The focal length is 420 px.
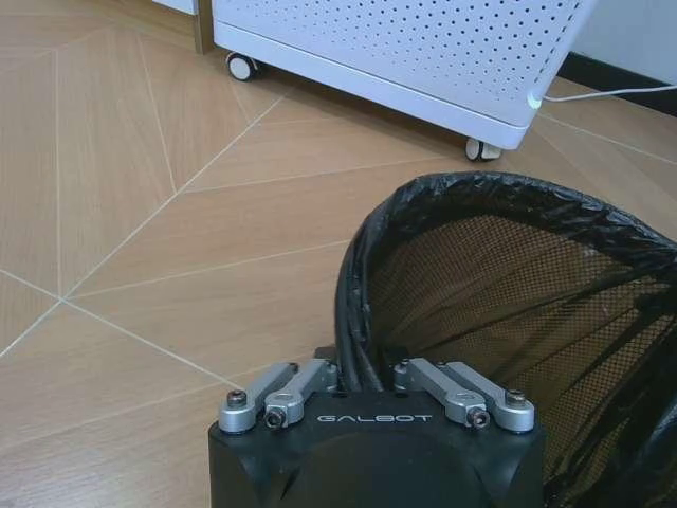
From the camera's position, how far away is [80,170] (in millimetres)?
572

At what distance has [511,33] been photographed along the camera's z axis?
1.829 feet

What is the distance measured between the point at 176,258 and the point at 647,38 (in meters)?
1.10

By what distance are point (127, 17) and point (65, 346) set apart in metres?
0.76

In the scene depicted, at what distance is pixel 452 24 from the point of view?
22.75 inches

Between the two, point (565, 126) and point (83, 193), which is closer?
point (83, 193)

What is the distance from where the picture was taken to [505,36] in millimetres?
563

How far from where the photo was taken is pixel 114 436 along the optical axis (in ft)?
1.22

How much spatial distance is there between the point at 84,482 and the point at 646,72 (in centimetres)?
128.0

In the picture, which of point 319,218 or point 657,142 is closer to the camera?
point 319,218

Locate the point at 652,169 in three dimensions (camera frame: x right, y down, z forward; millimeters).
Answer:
(625, -181, 824)

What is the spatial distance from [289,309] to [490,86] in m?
0.44

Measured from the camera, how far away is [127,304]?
0.46m

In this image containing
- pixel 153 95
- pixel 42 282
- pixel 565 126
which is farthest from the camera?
pixel 565 126

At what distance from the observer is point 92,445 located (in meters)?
0.36

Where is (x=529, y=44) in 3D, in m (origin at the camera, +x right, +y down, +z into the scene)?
(0.258, -0.292, 0.560)

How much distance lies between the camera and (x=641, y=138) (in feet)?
2.95

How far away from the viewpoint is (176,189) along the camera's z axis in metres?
0.58

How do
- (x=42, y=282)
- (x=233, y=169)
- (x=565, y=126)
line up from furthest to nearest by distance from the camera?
(x=565, y=126) → (x=233, y=169) → (x=42, y=282)

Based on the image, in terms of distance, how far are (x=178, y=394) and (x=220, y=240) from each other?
203 millimetres

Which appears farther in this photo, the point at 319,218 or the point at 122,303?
the point at 319,218

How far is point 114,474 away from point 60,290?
213 mm

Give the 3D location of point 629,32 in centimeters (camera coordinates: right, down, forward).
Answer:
(65.2, -51.2, 92.6)
